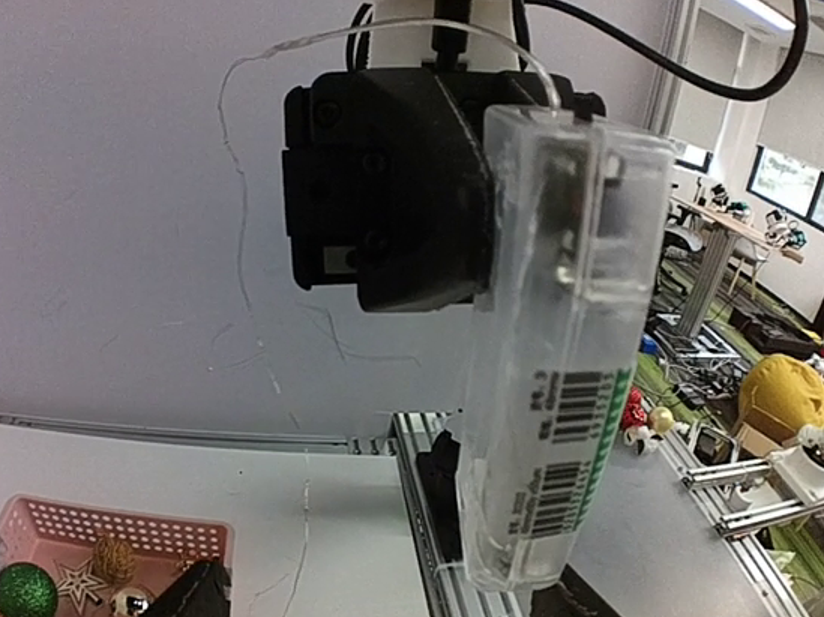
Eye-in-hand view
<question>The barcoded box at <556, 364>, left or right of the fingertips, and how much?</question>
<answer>right 2.1 centimeters</answer>
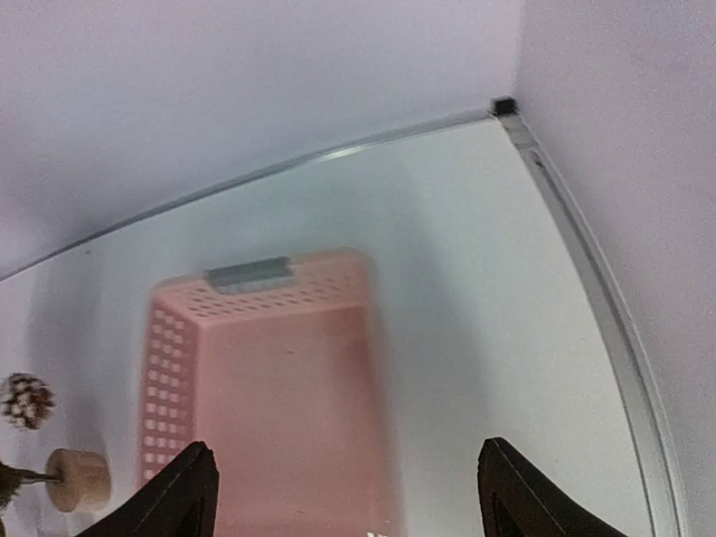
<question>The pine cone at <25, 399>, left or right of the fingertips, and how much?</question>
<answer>left 21.5 centimeters</answer>
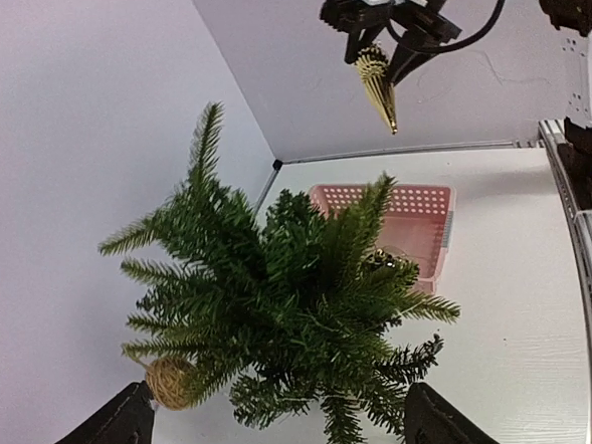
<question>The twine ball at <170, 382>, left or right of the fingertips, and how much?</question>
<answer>left 9.7 centimeters</answer>
